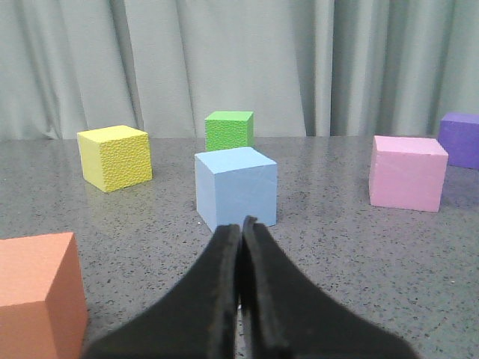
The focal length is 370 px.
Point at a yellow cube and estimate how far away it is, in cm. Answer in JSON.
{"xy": [116, 157], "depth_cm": 41.6}
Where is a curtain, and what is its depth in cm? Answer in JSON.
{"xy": [225, 67], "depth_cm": 61.1}
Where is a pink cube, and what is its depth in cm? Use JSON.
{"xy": [408, 172], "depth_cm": 35.7}
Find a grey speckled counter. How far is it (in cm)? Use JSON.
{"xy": [329, 255], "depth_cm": 29.4}
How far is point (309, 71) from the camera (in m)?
0.63
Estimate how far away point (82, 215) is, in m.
0.37
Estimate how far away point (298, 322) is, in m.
0.06
